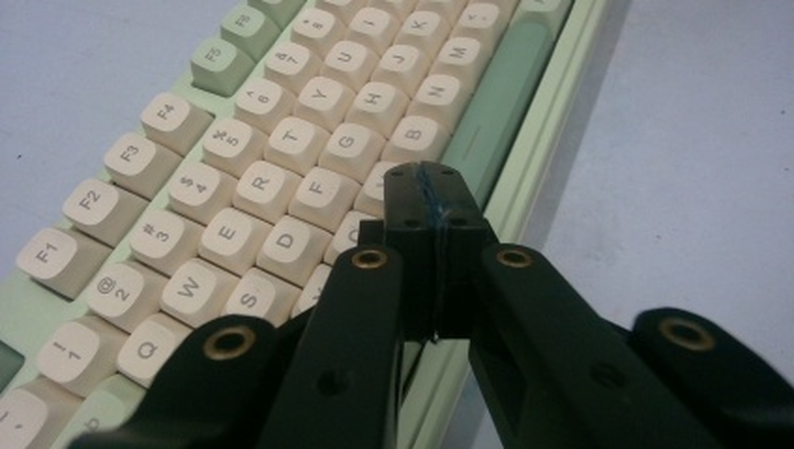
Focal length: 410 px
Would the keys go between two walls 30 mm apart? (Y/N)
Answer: Y
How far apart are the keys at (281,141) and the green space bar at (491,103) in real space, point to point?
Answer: 69 mm
